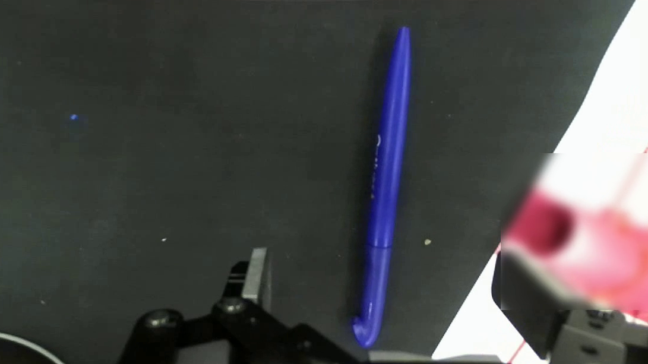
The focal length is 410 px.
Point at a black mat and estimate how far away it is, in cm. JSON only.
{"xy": [118, 143], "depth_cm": 16.1}
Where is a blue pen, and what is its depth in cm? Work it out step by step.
Location: (381, 179)
Edges: (364, 347), (406, 26)
Size in the image = sqrt((406 - 364)^2 + (347 - 26)^2) = 324 px
Actual size: about 13.9 cm
Depth = focal length * actual size / size in the image = 410 * 13.9 / 324 = 17.6 cm
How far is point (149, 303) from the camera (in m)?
0.184
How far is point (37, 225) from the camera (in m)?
0.167
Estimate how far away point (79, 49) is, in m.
0.150
